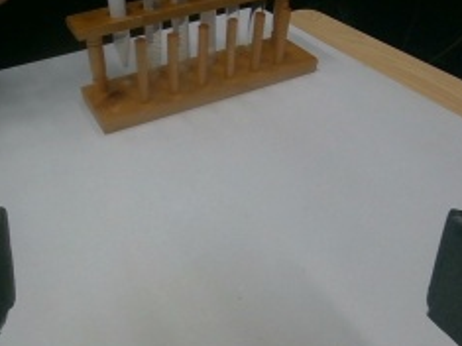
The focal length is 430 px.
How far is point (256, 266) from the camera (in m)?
0.280
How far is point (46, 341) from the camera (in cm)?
24.7
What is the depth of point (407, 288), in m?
0.263
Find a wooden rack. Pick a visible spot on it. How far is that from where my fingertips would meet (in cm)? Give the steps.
Where the fingertips would meet: pixel (210, 224), depth ≈ 11.2 cm
Wooden rack: pixel (128, 99), depth ≈ 40.7 cm
Forward = object depth - fingertip depth = 40.7 - 11.2 = 29.5 cm
Right of the fingertips ≈ -5.4 cm
Down from the fingertips ≈ -10.2 cm
Total distance = √(forward² + right² + down²) = √(29.5² + (-5.4)² + (-10.2)²) = 31.7 cm
